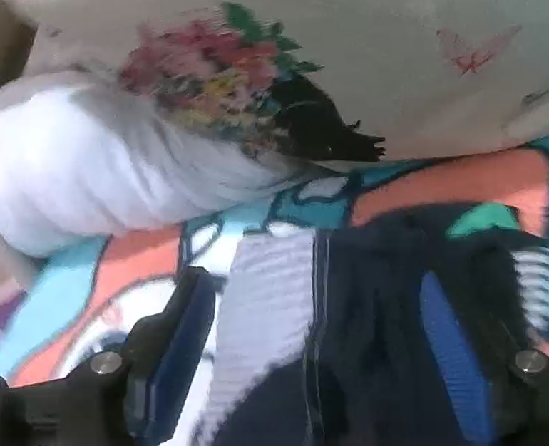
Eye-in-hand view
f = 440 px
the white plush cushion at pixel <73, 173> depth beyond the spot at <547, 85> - 13.9 cm
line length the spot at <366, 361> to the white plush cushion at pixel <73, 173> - 29.7 cm
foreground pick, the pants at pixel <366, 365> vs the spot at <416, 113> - the pants at pixel <366, 365>
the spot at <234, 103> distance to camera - 23.5 cm
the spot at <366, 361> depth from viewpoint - 16.4 cm
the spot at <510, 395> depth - 6.9 cm
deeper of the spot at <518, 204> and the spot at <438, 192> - the spot at <438, 192>
